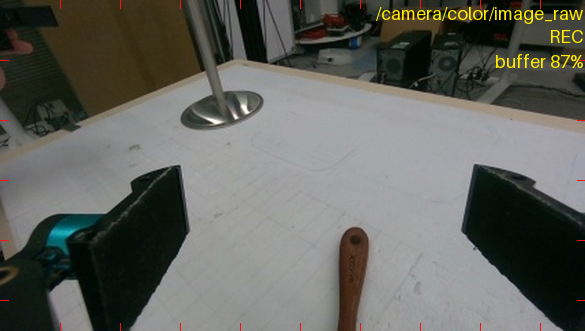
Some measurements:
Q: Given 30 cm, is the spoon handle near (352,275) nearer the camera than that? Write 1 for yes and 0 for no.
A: 1
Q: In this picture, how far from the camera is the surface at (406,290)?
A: 22.1 cm
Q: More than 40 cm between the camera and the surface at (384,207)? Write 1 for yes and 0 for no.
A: 0
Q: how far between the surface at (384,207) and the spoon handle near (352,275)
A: 9.1 cm
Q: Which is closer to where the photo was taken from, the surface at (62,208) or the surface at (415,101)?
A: the surface at (62,208)
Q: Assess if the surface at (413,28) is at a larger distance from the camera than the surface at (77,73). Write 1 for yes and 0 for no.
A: 1
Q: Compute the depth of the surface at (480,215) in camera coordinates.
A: 8.3 cm
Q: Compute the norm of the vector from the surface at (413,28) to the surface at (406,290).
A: 260.9 cm
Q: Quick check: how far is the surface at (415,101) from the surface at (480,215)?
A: 41.7 cm
